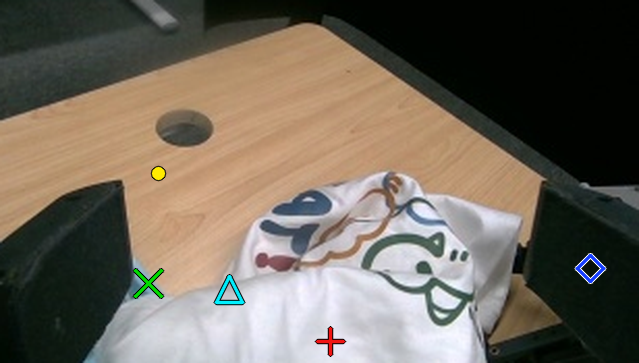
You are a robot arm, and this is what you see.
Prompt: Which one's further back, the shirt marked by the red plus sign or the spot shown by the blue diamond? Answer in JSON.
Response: {"value": "shirt marked by the red plus sign"}

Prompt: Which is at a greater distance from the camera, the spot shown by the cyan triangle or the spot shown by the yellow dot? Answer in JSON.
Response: {"value": "spot shown by the yellow dot"}

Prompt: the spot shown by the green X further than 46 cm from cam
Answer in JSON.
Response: {"value": false}

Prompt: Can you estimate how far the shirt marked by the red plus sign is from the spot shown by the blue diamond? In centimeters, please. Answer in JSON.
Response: {"value_cm": 14.5}

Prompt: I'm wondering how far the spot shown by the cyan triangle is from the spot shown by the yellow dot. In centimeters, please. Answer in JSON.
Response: {"value_cm": 19.1}

